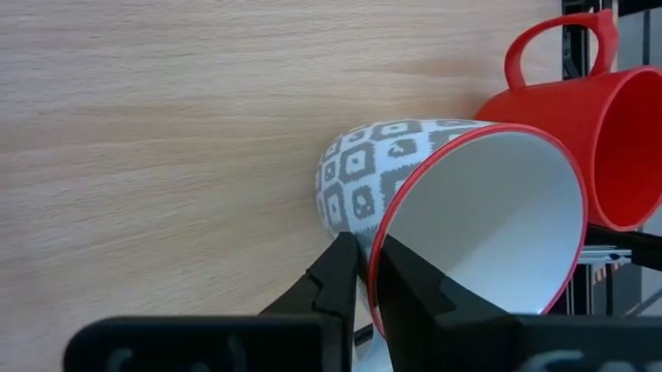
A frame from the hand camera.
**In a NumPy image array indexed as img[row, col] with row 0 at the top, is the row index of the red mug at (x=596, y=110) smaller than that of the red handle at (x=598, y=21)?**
No

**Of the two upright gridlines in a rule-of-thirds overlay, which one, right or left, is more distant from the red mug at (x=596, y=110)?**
Left

